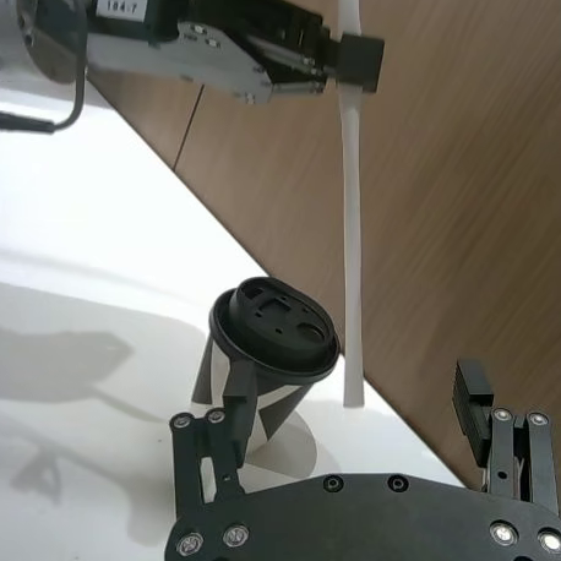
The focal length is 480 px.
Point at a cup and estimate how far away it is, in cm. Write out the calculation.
Location: (270, 331)
Edges: (210, 326), (305, 393)
Apparent size = √((305 - 210)² + (393 - 326)²) = 116 px
Actual size ≈ 7.4 cm
Depth = focal length · actual size / apparent size = 480 · 7.4 / 116 = 30.6 cm
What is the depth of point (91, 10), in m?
0.190
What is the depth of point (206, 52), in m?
0.189
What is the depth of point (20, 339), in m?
0.341
